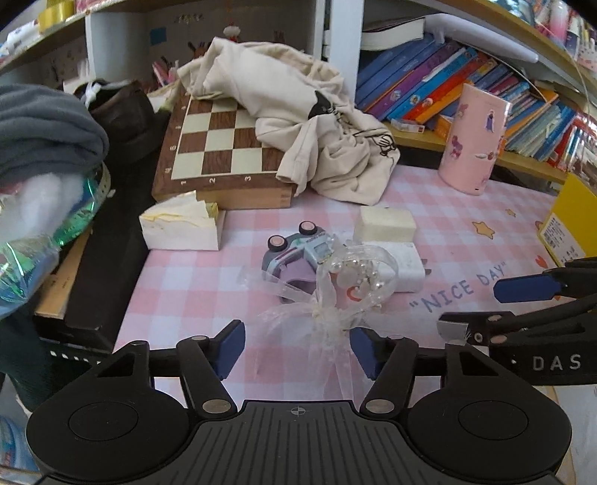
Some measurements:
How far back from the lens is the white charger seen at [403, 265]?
21.7cm
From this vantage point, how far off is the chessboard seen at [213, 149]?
27.1cm
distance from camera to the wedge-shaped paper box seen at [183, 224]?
23.6cm
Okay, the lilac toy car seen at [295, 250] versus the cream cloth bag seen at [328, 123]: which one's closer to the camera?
the lilac toy car
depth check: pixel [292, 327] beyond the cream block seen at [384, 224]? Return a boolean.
false
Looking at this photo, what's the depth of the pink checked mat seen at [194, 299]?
21.6cm
